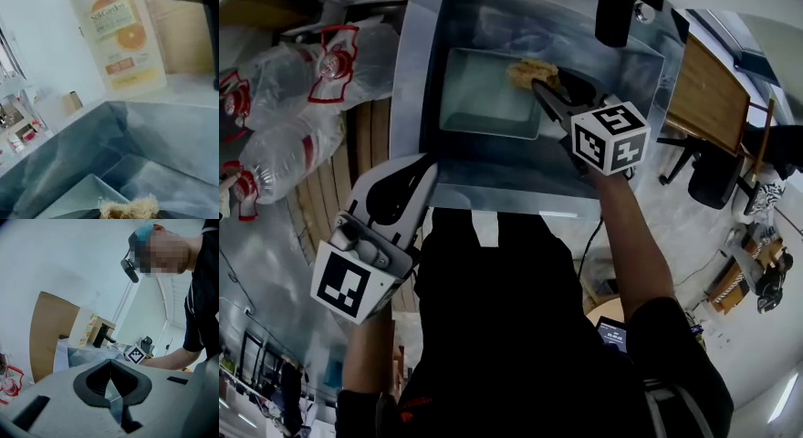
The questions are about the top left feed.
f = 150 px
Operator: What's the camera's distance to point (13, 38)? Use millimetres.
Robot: 1548mm
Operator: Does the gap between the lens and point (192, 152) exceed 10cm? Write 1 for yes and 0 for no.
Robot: 1
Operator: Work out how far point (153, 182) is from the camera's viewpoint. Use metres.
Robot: 0.223m
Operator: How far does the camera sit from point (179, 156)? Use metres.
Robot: 0.198m
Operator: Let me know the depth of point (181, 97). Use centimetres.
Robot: 16.9cm
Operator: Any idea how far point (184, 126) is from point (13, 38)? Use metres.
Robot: 2.009m
